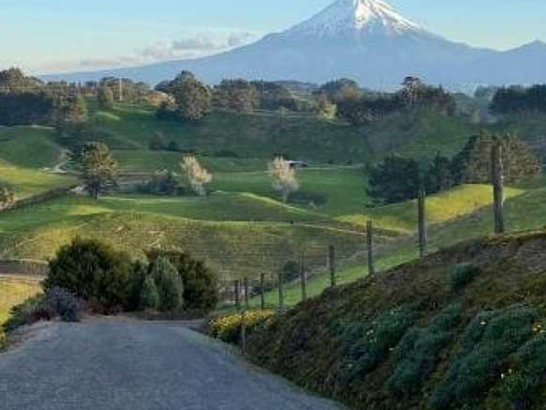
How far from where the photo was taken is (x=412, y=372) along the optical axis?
16.3 m

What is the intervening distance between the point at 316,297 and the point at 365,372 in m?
10.9

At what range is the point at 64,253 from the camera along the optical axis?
3067 inches

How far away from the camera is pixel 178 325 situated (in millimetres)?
63144

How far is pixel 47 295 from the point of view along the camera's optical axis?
61912mm

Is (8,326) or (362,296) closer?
(362,296)

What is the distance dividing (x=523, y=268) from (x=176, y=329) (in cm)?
3542

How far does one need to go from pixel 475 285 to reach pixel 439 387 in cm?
466

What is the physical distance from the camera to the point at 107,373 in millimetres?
23437

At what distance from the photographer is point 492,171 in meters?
23.8

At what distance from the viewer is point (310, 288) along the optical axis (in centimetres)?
5734

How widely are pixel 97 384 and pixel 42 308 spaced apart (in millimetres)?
39117

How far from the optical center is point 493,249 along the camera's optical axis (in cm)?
2110

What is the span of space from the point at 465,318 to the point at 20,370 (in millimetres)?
12466

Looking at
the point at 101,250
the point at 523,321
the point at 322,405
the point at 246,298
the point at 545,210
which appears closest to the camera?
the point at 523,321

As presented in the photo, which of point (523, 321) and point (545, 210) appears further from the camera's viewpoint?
point (545, 210)

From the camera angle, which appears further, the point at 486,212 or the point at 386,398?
the point at 486,212

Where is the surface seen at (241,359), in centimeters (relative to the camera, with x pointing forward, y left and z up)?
(2975, 104, -510)

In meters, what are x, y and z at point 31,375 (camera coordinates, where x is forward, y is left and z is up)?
(22.49, 6.03, -4.26)

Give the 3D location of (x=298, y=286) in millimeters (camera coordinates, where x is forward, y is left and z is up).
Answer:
(65795, -1880, -5953)

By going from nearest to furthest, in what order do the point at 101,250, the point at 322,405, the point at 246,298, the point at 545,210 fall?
the point at 322,405 → the point at 545,210 → the point at 246,298 → the point at 101,250

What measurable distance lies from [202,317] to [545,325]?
64.2m

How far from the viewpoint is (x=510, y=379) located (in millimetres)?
12979
